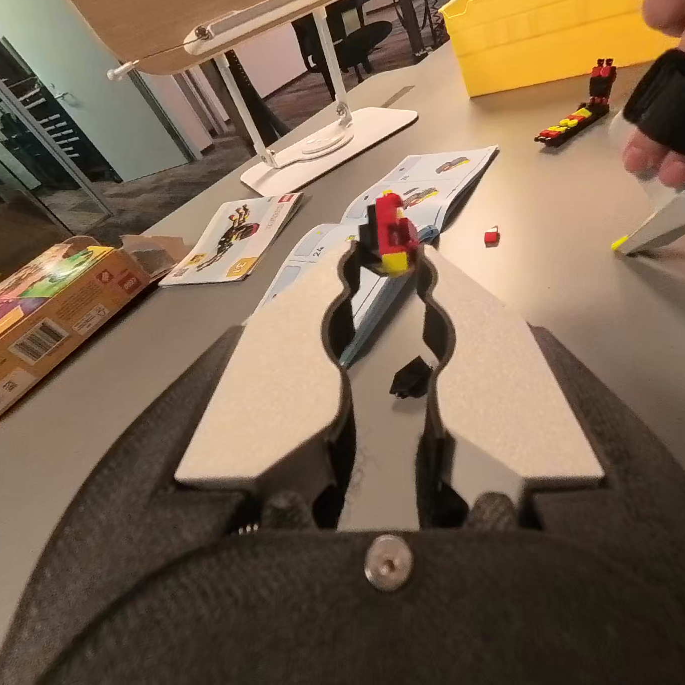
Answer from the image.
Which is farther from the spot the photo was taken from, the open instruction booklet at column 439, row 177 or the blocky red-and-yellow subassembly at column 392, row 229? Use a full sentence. Between the blocky red-and-yellow subassembly at column 392, row 229 and the open instruction booklet at column 439, row 177, the one that lies farther from the camera is the open instruction booklet.
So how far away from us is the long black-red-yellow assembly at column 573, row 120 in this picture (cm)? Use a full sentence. From the look of it, the long black-red-yellow assembly at column 573, row 120 is 30 centimetres from the camera.
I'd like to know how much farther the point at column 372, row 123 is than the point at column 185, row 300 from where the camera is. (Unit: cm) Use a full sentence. The point at column 372, row 123 is more remote from the camera than the point at column 185, row 300 by 15 centimetres.
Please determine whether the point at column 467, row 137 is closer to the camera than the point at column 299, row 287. Nope.
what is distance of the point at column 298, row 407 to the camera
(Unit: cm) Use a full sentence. The estimated depth of the point at column 298, row 407 from the camera is 8 centimetres.
